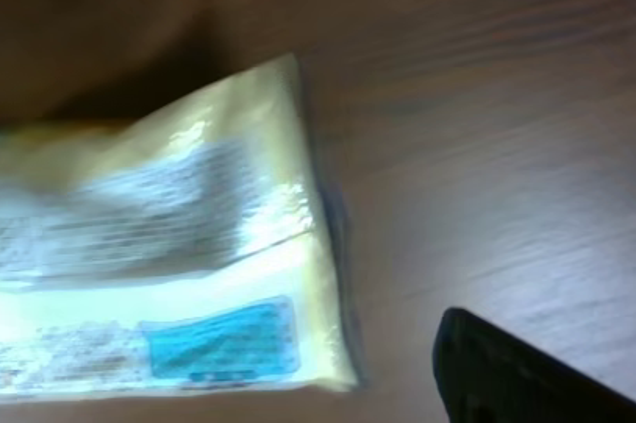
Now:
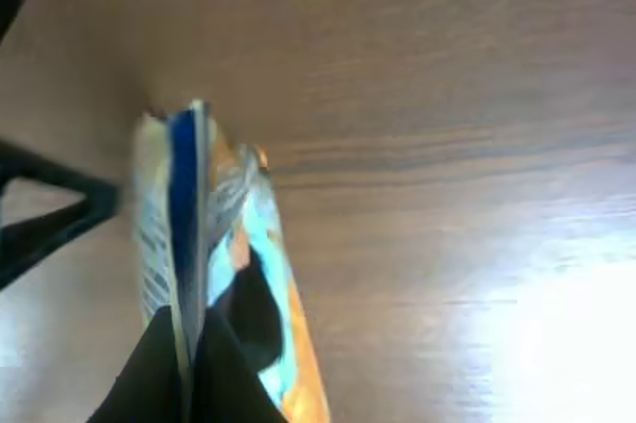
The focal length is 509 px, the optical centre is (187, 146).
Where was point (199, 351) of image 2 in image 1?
on the gripper
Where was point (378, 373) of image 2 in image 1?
out of view
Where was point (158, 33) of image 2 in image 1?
out of view
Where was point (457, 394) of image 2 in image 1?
out of view
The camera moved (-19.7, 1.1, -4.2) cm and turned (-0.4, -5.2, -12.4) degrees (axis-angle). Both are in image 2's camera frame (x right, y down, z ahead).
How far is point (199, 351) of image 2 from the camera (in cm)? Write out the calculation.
Match in image 1: it moves with the camera, so can't triangulate
Depth ~ 7.7 cm
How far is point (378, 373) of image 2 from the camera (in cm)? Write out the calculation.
Match in image 1: out of view, so can't triangulate
Depth ~ 30.4 cm
